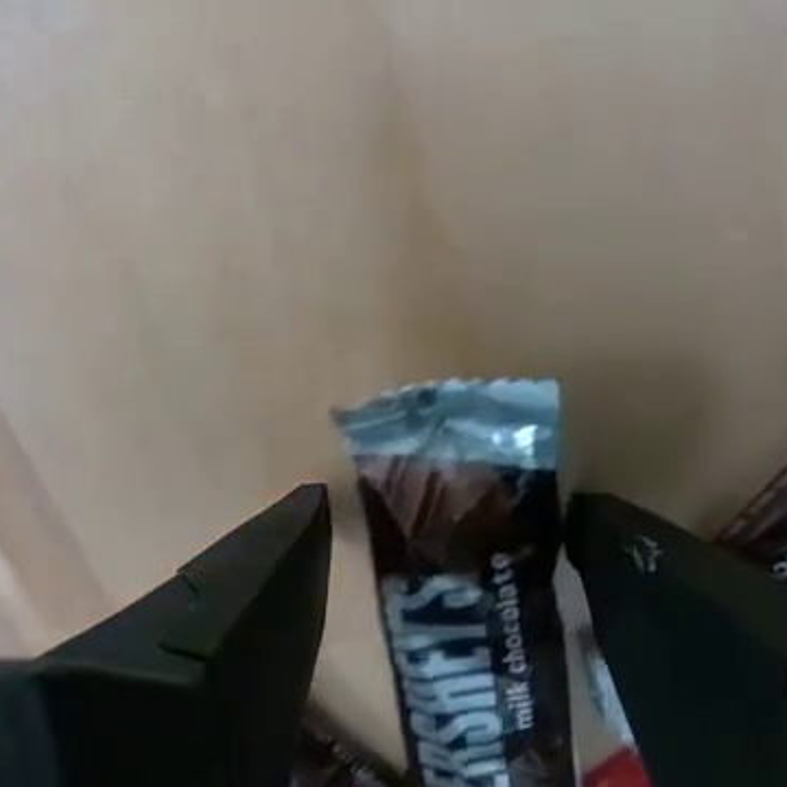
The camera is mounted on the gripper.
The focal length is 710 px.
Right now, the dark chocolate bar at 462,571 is 1.3 centimetres from the gripper tips.
